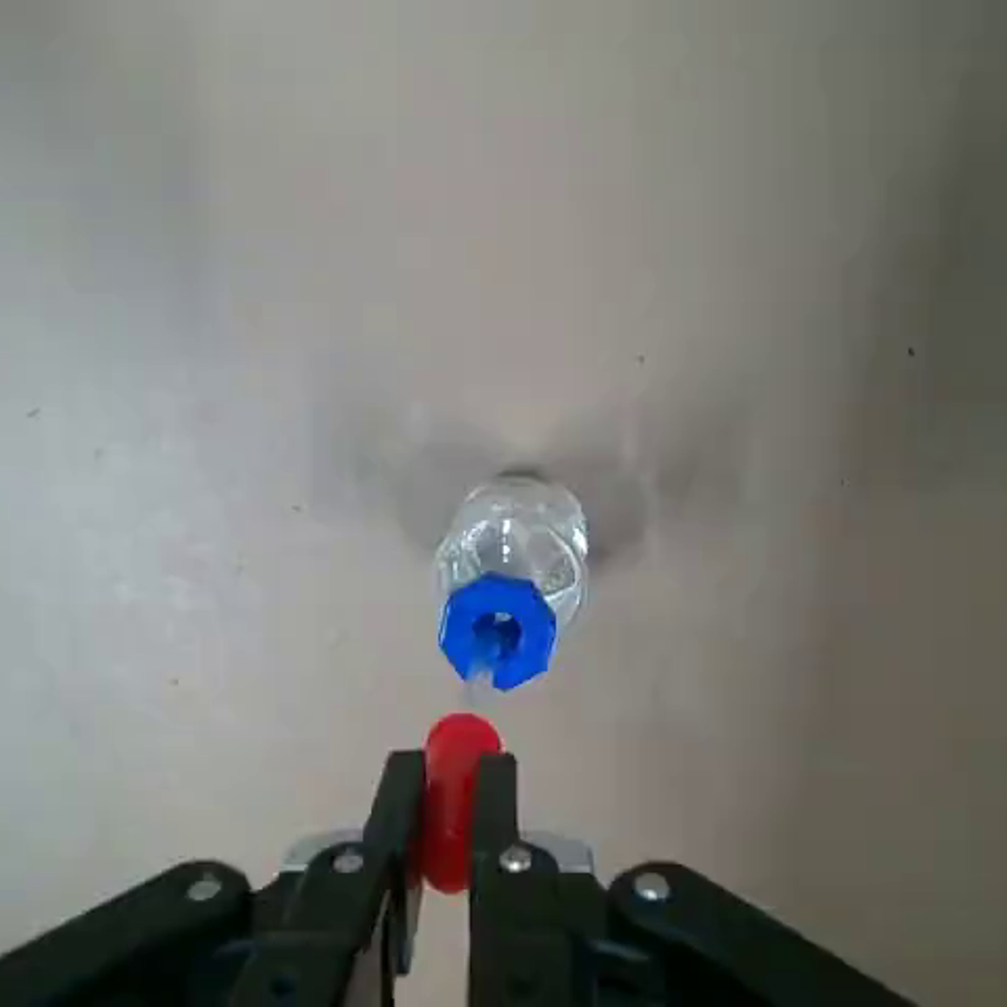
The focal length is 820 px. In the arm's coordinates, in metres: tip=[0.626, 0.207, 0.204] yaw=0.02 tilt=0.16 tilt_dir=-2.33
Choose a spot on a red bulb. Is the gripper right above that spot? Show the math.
Red bulb: pixel (462, 735)
Going straight down, the gripper lands at: (506, 620)
Gap right in the image ≈ 0.000 m
Gap up in the image ≈ 0.010 m (measured in the arm's xy plane; from this camera angle, the point appears below the landing spot)
Image right, in the arm's axes = (cos(yaw), sin(yaw)) = (cos(0.02), sin(0.02)) = (1.000, 0.020)
Image up, in the arm's axes = (-sin(yaw), cos(yaw)) = (-0.020, 1.000)
Move = gap right × image right + gap up × image up = 0.000 × (1.000, 0.020) + 0.010 × (-0.020, 1.000) = (0.000, 0.010) m
Goal = tip + move = (0.626, 0.207) + (0.000, 0.010) = (0.626, 0.217) m
Distance to move = √(0.000² + 0.010²) = 0.010 m
Lined up (within 0.02 m)? 0.010 < 0.02, so yes
